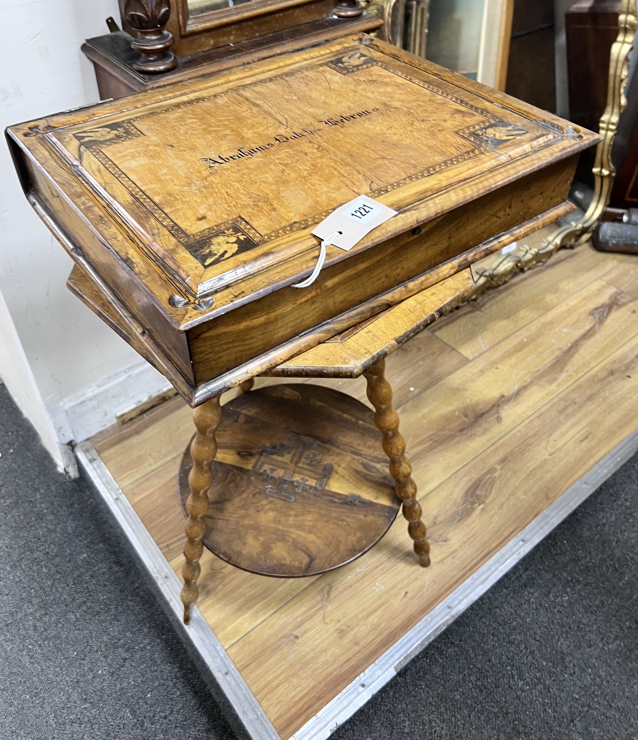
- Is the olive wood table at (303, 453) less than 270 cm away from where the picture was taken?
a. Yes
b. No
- a
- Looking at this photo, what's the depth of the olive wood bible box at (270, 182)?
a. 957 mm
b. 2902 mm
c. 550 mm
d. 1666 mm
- a
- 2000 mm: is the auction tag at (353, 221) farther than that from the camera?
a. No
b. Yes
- a
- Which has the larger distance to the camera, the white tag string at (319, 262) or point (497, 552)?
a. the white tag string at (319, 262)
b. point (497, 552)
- b
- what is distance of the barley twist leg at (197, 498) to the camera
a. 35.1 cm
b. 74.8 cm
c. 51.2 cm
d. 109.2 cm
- d
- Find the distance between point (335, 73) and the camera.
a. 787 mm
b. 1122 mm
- b
